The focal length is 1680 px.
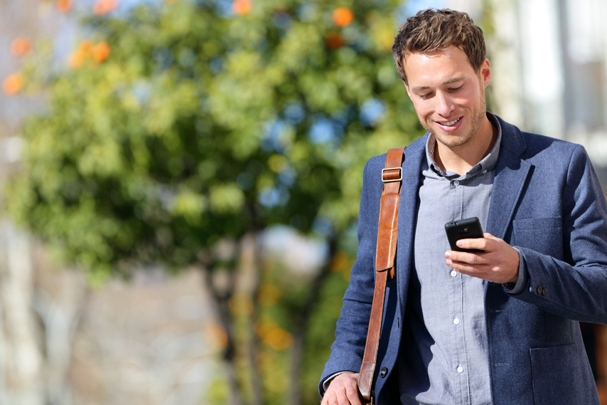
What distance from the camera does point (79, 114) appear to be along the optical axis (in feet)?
50.3

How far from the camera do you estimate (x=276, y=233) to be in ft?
57.2

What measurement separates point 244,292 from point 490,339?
3402 centimetres

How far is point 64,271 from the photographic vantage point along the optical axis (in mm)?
40926

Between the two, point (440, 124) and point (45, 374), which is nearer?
point (440, 124)

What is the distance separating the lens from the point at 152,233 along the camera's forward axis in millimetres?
16411

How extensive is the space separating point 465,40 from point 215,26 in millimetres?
11516

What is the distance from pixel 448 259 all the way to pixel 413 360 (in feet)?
2.54

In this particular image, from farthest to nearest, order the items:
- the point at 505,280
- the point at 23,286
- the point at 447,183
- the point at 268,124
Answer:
the point at 23,286 > the point at 268,124 > the point at 447,183 > the point at 505,280

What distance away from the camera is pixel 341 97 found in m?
14.5

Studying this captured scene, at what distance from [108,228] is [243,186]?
138 cm

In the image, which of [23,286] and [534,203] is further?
[23,286]

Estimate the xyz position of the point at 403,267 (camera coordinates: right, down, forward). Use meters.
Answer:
(0.26, 0.17, 4.31)

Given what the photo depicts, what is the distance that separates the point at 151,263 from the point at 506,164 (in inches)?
509

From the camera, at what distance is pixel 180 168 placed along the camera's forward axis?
15068 mm

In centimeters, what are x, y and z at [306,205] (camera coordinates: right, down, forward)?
(3, 3, 1565)

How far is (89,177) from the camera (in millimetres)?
15474

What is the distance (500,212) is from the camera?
4.06m

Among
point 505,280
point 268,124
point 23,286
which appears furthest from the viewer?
point 23,286

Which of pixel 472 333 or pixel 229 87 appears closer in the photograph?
pixel 472 333

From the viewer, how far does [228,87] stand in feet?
47.2

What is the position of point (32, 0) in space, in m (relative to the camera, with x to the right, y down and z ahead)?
(-5.48, -4.08, 33.84)

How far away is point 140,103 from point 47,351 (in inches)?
993
